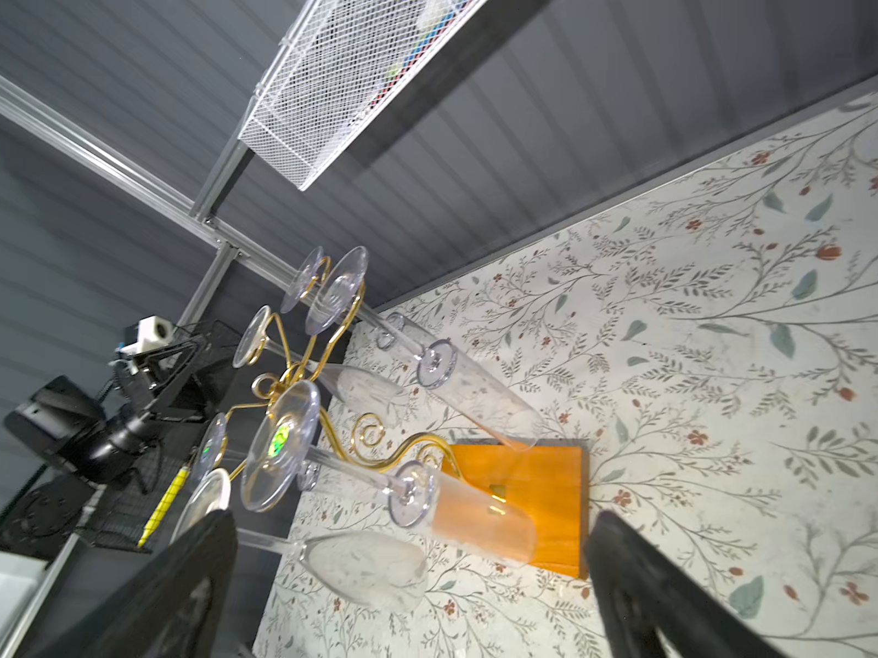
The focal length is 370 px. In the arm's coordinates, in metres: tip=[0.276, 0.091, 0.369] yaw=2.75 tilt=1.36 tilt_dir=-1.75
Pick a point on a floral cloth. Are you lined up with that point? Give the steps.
Floral cloth: at (725, 332)
Spot straight below the gripper: (747, 654)
Error right in the image ≈ 0.115 m (measured parallel to the ground, though from here the point appears left of the landing spot)
Error up in the image ≈ 0.227 m
Image right, in the arm's axes = (cos(yaw), sin(yaw)) = (cos(2.75), sin(2.75)) = (-0.924, 0.382)
Image up, in the arm's axes = (-sin(yaw), cos(yaw)) = (-0.382, -0.924)
Move = error right × image right + error up × image up = 0.115 × (-0.924, 0.382) + 0.227 × (-0.382, -0.924) = (-0.193, -0.166) m
Goal = tip + move = (0.276, 0.091) + (-0.193, -0.166) = (0.083, -0.075) m
Distance to move = √((-0.193)² + (-0.166)²) = 0.255 m
Lined up (within 0.02 m)? 0.255 ≥ 0.02, so no
